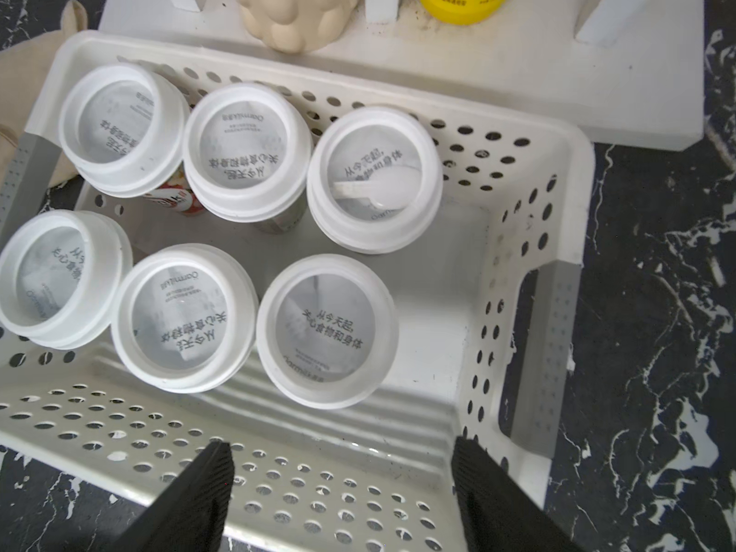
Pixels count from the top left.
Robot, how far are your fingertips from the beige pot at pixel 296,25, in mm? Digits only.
252
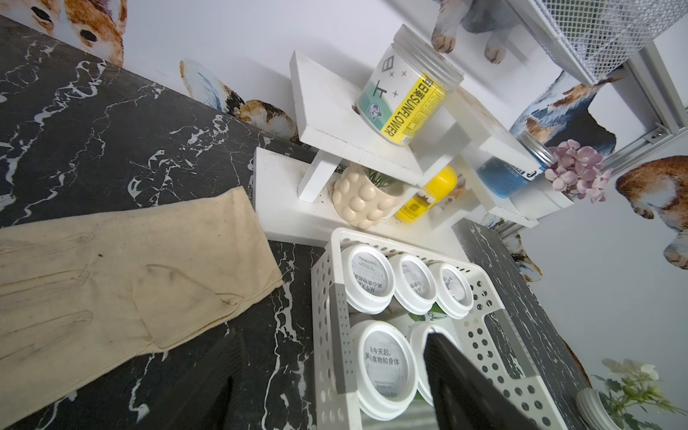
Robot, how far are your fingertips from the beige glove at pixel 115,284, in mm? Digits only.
203
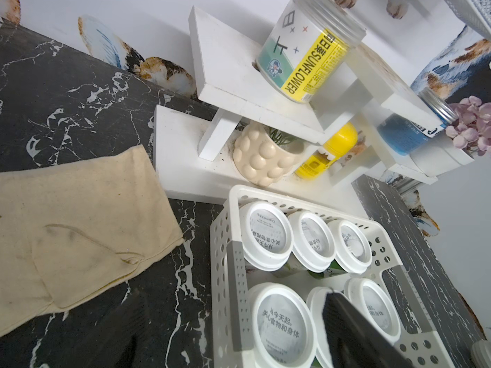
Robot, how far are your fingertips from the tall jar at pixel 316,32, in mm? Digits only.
229
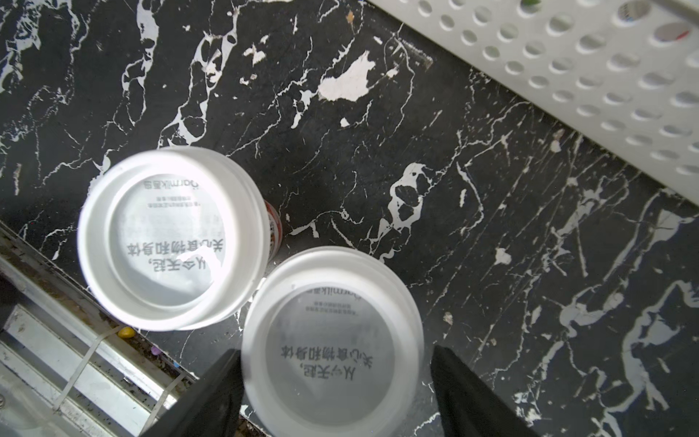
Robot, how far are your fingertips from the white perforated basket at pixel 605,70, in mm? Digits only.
165
